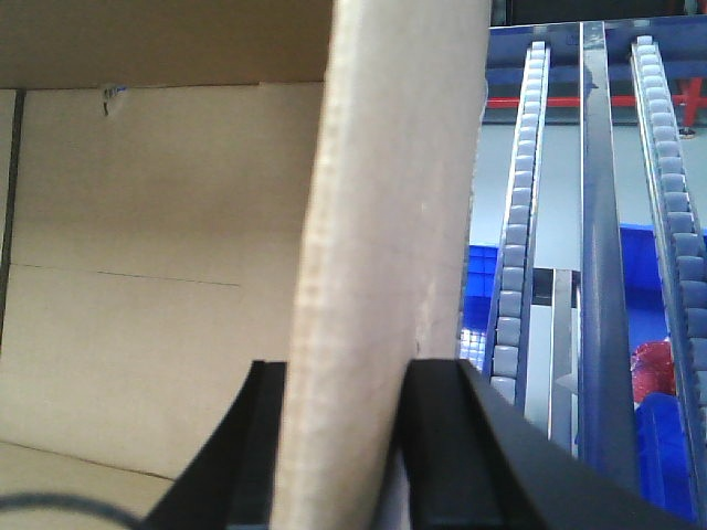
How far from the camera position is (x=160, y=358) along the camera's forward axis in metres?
0.357

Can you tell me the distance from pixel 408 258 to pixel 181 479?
0.171 ft

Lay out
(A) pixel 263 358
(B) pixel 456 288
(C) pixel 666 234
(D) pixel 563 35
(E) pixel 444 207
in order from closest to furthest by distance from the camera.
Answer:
(E) pixel 444 207 < (B) pixel 456 288 < (A) pixel 263 358 < (C) pixel 666 234 < (D) pixel 563 35

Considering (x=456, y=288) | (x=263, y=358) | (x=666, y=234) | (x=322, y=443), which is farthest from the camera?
(x=666, y=234)

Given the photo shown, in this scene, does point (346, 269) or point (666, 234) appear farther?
point (666, 234)

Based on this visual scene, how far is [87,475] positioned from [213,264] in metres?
0.154

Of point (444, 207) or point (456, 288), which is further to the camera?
point (456, 288)

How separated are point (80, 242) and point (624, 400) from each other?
43.8 cm

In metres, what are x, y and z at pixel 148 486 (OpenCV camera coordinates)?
(-0.125, 0.148, 0.337)

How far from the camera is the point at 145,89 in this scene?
37.9 centimetres

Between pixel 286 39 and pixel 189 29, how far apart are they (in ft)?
0.162

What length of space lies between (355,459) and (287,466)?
0.50 inches

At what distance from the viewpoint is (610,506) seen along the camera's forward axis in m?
0.065

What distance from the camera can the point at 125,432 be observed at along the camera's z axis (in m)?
0.358

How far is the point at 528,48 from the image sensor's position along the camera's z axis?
936 millimetres

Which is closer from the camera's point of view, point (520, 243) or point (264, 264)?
point (264, 264)

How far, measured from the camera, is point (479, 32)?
0.187 m

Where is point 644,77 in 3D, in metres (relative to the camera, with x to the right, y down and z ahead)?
(0.453, -0.263, 0.848)

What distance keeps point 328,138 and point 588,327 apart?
47.2cm

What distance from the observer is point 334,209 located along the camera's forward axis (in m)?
0.071

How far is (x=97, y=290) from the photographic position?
0.381m

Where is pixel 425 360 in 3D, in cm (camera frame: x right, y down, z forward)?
(1.5, 2.3, 10.9)

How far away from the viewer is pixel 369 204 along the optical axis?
0.253 feet
